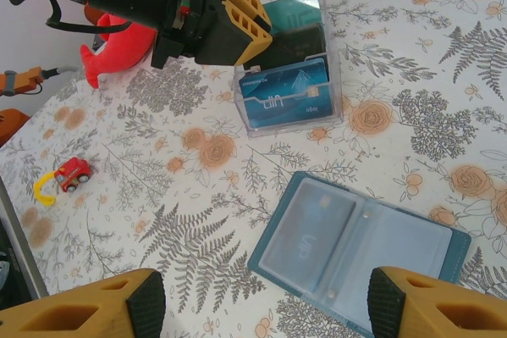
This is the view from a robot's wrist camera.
What advance is still needed to bring the fingertips level with the card holder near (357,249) in centimeters? Approximately 14.7 cm
lateral delta fingertips to the card holder
In centimeters, please. Right 7.6 cm
